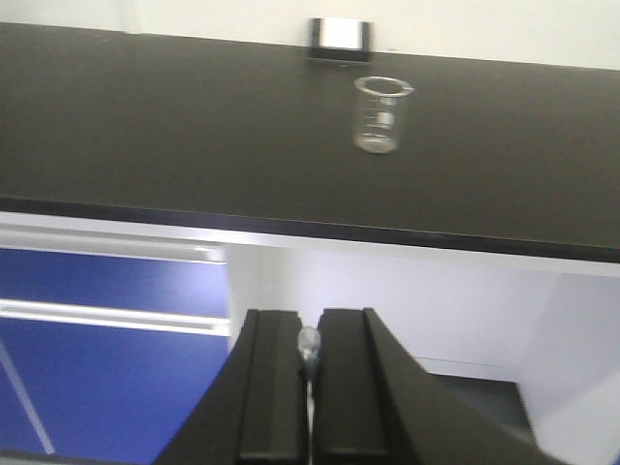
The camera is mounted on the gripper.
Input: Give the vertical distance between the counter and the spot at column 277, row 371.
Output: about 25.4 centimetres
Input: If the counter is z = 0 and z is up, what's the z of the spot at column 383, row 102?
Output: about 8.4 centimetres
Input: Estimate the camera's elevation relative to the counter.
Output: about 33.7 centimetres
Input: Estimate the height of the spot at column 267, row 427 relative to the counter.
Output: about 26.0 centimetres
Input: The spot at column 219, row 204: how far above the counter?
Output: about 0.0 centimetres
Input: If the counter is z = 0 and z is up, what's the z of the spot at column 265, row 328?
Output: about 24.9 centimetres
